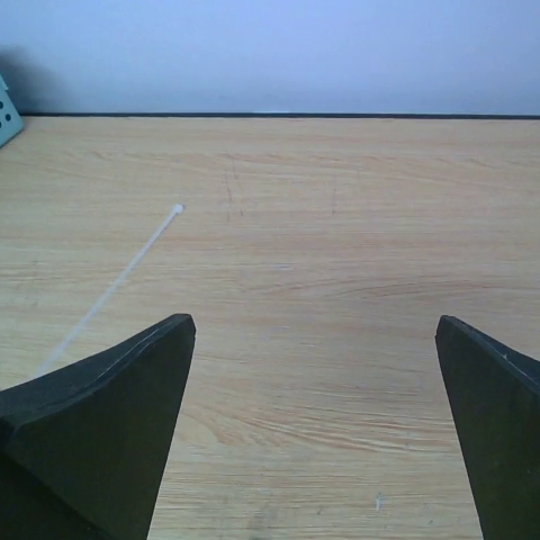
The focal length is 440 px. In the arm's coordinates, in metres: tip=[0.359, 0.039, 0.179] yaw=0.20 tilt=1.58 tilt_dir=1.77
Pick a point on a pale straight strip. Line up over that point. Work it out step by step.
Pale straight strip: at (179, 208)
Spot straight below the gripper: (346, 470)
Offset right in the image ≈ -0.156 m
Offset up in the image ≈ 0.236 m
Image right, in the arm's axes = (cos(yaw), sin(yaw)) = (cos(0.20), sin(0.20)) = (0.980, 0.199)
Image up, in the arm's axes = (-sin(yaw), cos(yaw)) = (-0.199, 0.980)
Move = offset right · image right + offset up · image up = -0.156 · (0.980, 0.199) + 0.236 · (-0.199, 0.980) = (-0.200, 0.200) m
Goal = tip + move = (0.359, 0.039) + (-0.200, 0.200) = (0.159, 0.239) m
Distance to move = √((-0.200)² + 0.200²) = 0.283 m
Lined up before moving (within 0.02 m)? 0.283 ≥ 0.02, so no
